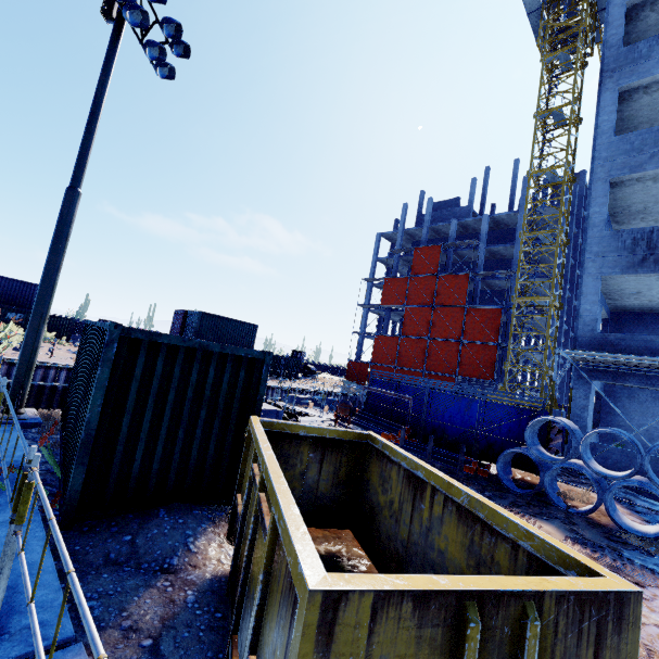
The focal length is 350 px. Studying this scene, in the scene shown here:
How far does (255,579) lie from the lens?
272 centimetres

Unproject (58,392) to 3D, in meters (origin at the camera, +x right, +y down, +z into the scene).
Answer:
(-14.99, 3.48, 19.14)

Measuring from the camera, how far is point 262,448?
3.28m

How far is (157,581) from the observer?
3.74 metres

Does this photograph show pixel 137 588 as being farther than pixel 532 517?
No

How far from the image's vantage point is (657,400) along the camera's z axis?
17470mm

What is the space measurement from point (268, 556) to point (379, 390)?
13941 millimetres

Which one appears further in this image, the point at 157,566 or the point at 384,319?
the point at 384,319

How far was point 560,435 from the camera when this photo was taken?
635 inches

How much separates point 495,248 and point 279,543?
148 ft

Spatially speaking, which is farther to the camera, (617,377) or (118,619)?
(617,377)

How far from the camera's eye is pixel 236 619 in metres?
2.96

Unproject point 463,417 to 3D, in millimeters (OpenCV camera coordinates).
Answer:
(4825, 3170, 12622)

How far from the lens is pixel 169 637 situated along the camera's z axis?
3.06m

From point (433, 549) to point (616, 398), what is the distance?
68.3 ft

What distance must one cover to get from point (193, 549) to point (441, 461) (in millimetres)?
8859

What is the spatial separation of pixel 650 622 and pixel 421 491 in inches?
169

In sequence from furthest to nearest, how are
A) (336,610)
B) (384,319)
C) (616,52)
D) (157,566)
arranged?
(384,319), (616,52), (157,566), (336,610)

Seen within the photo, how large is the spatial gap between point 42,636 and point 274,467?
233cm

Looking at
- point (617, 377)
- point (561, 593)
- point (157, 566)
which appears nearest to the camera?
point (561, 593)

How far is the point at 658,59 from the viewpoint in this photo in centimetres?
1341

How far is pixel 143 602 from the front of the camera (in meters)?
3.42

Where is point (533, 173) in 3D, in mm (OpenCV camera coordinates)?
(15682, -12008, 26619)
